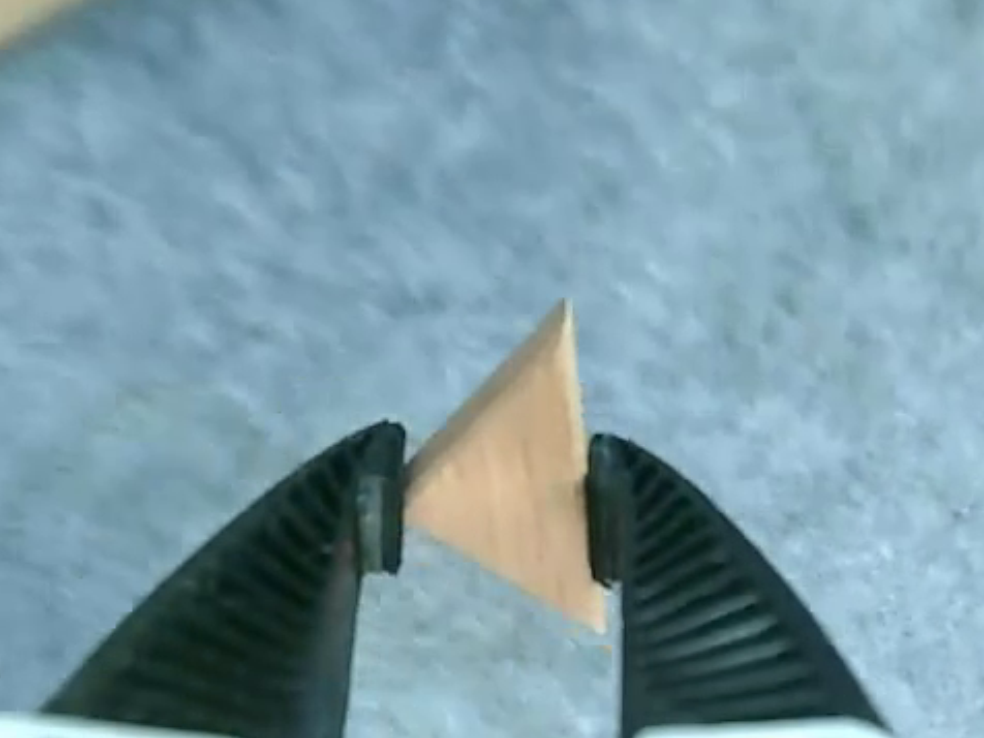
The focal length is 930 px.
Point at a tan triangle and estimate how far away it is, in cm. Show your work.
Location: (495, 493)
Endpoints: (408, 487), (585, 466)
Span in pixels = sqrt((585 - 408)**2 + (487 - 466)**2) = 178 px
Actual span ~ 2.2 cm
Distance from the camera = focal length * actual span / span in pixels = 930 * 2.2 / 178 = 11.5 cm
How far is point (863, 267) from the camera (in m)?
0.155
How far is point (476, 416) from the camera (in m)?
0.113
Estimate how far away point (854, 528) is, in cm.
17.0
